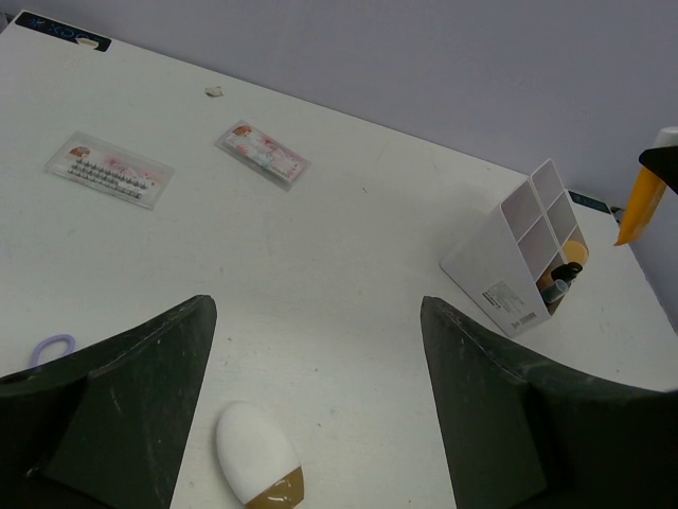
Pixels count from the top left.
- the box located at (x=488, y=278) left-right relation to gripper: Right
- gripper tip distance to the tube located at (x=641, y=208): 402 millimetres
